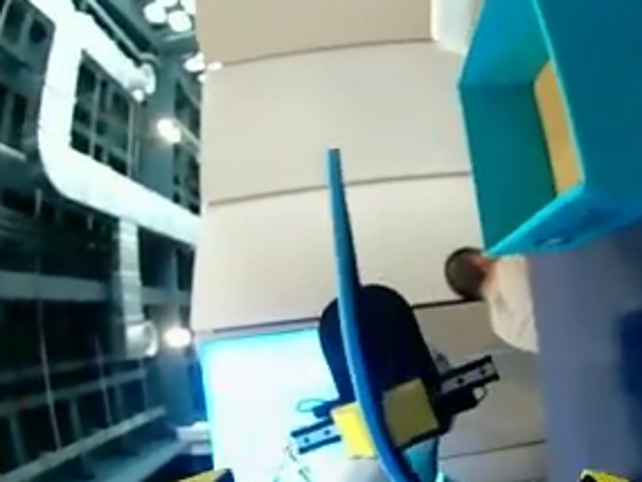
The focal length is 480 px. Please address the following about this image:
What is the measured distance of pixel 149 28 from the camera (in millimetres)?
5628

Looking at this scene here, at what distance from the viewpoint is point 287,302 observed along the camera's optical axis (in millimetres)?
1994

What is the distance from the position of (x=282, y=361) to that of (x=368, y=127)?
3.944 feet

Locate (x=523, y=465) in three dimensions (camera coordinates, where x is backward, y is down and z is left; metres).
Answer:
(-1.890, 1.043, -0.927)

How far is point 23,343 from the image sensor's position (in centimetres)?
426.2

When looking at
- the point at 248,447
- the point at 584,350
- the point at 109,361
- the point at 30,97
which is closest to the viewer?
the point at 584,350

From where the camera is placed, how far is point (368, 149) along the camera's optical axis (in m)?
2.29

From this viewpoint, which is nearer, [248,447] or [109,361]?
[248,447]

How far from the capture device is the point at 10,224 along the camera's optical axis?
4.09 meters

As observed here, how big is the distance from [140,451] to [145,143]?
13.141 ft

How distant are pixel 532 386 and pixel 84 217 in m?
5.23

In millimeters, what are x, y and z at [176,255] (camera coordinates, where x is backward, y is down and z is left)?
(-6594, 164, 2071)

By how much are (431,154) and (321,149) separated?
1.763 ft

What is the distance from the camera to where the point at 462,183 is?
220.2 centimetres

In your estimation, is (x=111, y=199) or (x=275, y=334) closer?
(x=275, y=334)

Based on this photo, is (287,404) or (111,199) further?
(111,199)

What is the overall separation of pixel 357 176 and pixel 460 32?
89.7 cm

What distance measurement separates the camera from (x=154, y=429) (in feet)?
19.89

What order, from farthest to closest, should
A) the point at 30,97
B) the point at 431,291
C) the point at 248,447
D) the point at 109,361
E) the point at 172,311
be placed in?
the point at 172,311 → the point at 109,361 → the point at 30,97 → the point at 431,291 → the point at 248,447

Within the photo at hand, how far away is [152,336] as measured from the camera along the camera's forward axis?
591.2 centimetres

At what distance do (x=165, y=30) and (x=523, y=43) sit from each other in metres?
6.16

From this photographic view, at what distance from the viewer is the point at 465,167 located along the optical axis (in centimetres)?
221.8

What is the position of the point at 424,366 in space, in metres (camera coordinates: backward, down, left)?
(-0.302, 0.083, -0.068)
